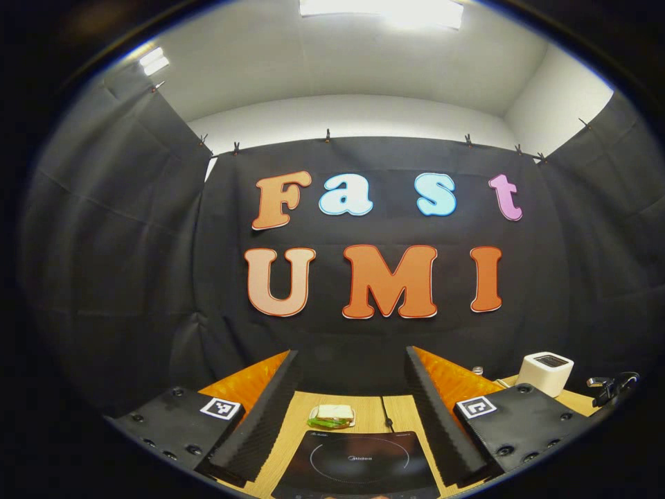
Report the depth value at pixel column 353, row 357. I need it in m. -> 0.705m.
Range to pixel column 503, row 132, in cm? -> 155.7cm.
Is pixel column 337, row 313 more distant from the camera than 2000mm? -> Nope.
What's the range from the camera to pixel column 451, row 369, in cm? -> 9.5cm.
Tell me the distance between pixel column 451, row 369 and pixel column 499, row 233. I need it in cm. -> 86.0cm.
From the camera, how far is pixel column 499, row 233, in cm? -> 69.1cm.
